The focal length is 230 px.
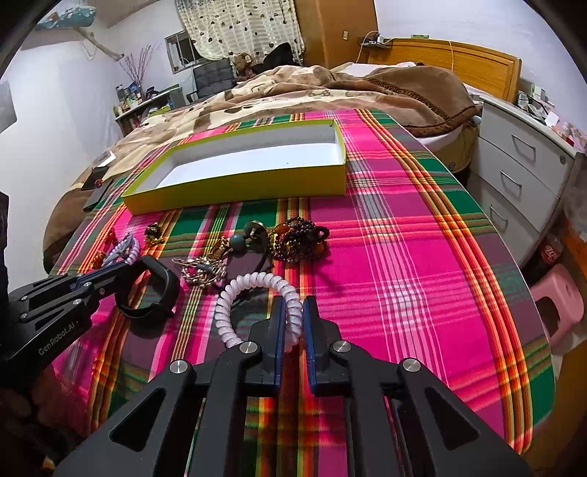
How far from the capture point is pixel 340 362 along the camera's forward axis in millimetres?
68

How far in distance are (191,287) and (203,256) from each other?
0.031 metres

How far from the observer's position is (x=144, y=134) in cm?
87.3

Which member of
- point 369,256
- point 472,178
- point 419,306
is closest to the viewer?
point 419,306

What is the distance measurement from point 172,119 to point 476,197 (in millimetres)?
1669

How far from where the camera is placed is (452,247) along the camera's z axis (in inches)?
5.87

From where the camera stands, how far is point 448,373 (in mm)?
90

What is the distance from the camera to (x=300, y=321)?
4.72 inches

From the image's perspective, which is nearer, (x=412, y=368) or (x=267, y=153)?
(x=412, y=368)

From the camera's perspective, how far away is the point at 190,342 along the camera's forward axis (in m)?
0.128

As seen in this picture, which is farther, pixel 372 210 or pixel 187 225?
pixel 187 225

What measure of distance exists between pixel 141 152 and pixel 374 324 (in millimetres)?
922

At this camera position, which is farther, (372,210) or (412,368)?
(372,210)

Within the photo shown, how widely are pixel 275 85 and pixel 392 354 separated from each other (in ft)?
4.141

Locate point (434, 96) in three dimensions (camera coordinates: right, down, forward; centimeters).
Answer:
(52.1, -54.6, 56.2)

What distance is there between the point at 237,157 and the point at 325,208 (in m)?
0.183

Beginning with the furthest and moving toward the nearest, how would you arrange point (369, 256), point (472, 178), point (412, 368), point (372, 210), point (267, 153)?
point (472, 178)
point (267, 153)
point (372, 210)
point (369, 256)
point (412, 368)

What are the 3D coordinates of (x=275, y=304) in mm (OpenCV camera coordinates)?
(-8, 29, 109)

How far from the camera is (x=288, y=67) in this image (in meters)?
1.168

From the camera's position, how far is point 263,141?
0.314 meters

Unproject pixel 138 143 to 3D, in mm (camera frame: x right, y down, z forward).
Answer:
(-702, -471, 776)

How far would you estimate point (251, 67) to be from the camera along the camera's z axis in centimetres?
183.8

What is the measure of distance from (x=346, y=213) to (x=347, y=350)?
0.459ft
